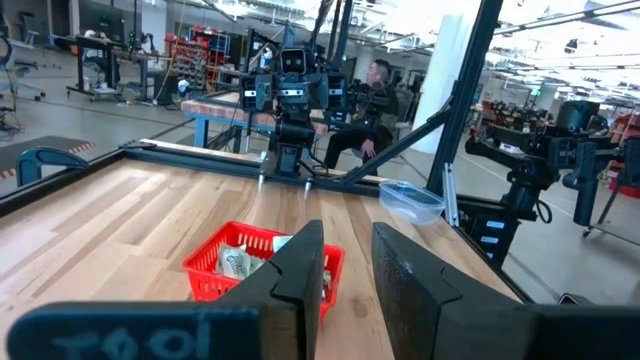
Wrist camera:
From the camera's viewpoint, the farther of pixel (x=131, y=262) and pixel (x=92, y=187) is pixel (x=92, y=187).
The distance from the camera to pixel (x=485, y=199) is 0.839 metres.
The distance between the lens and pixel (x=207, y=71) is 4.221 metres.
The z-distance from the camera to pixel (x=505, y=286) is 0.492 metres.
From where the picture was taken, pixel (x=201, y=64) is about 4.161 metres away.
